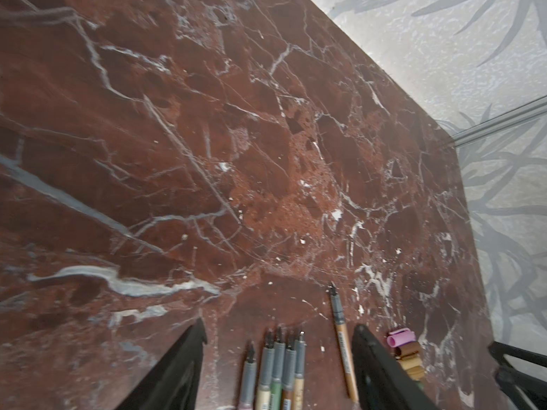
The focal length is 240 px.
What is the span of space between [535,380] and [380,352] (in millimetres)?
277

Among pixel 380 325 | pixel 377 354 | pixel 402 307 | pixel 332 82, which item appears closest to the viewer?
pixel 377 354

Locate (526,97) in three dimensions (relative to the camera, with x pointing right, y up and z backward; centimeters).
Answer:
(69.4, 27.6, -63.4)

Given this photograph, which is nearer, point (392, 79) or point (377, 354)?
point (377, 354)

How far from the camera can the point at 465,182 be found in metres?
0.753

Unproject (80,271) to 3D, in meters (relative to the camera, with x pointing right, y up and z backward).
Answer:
(-0.134, -0.043, -0.166)

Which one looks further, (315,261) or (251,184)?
(315,261)

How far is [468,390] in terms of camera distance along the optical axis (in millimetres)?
438

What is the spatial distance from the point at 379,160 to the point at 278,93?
0.770ft

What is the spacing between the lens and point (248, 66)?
0.988 ft

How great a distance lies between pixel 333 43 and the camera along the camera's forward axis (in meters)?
0.438

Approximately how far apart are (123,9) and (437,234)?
0.628 metres

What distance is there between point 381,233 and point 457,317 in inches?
10.97

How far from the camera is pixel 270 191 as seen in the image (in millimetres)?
276

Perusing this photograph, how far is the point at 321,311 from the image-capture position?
28.0 cm

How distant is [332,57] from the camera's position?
0.425 m

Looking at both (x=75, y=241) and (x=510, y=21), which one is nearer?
(x=75, y=241)

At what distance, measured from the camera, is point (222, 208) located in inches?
9.35

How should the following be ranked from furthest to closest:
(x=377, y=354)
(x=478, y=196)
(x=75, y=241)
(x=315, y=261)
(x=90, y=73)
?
(x=478, y=196)
(x=315, y=261)
(x=90, y=73)
(x=75, y=241)
(x=377, y=354)

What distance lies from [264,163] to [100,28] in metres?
0.187

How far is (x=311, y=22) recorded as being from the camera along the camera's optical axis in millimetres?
411

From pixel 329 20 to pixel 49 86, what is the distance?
1.505 feet

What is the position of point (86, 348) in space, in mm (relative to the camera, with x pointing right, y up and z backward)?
(-124, -89, -159)
